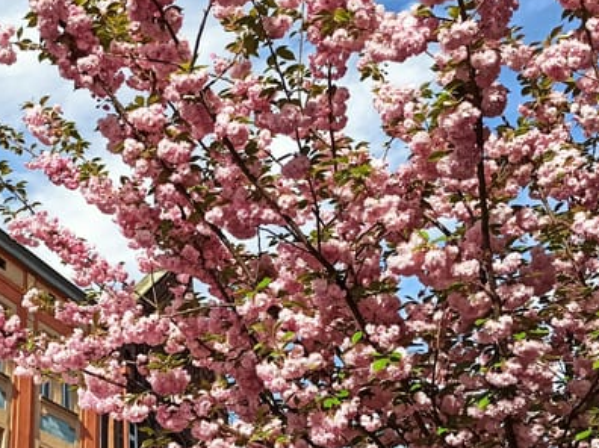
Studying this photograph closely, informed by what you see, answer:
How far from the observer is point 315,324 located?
6602 millimetres

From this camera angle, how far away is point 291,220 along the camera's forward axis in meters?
6.74

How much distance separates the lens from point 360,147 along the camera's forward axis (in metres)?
7.24

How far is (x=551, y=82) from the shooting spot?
7.85 meters

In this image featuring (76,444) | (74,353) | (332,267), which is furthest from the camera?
(76,444)

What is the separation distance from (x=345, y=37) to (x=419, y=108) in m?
0.98

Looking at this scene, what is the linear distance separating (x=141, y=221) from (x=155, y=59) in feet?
4.22

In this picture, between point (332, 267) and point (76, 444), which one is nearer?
point (332, 267)

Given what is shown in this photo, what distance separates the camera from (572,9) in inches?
284

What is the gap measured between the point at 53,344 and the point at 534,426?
4.22 meters

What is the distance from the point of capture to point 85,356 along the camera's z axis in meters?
7.91

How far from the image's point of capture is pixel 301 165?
21.7 feet

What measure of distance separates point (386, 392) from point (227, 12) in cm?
307

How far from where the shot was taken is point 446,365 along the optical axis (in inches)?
291

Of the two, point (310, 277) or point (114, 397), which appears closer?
point (310, 277)

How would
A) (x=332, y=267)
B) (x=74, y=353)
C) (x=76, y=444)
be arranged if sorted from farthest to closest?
1. (x=76, y=444)
2. (x=74, y=353)
3. (x=332, y=267)

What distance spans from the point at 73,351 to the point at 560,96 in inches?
184

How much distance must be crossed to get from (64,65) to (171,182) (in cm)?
120

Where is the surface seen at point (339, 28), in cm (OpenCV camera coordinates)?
(26, -135, 637)

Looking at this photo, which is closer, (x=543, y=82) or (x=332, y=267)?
(x=332, y=267)

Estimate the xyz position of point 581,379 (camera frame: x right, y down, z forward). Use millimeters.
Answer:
(2273, 1276, 7575)

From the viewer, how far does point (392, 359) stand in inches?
256

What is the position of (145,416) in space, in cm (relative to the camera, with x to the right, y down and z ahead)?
(-142, 179, 807)
